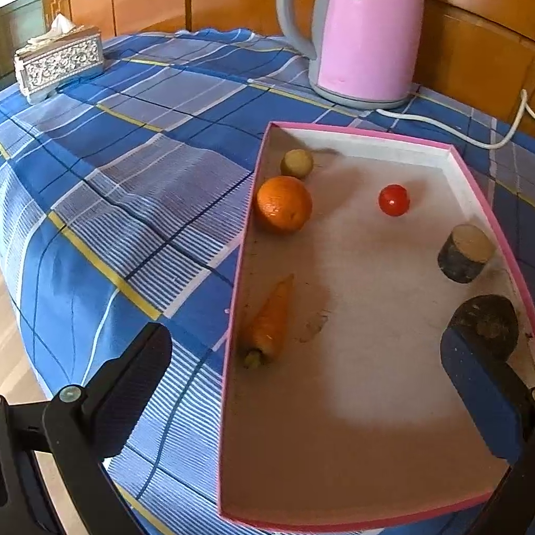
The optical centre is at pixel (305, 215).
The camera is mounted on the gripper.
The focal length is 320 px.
Question: Can you work out the 3D position of the carrot relative to the camera? Please use x right, y up, z backward and give the numbers in m.
Answer: (-0.021, -0.053, -0.154)

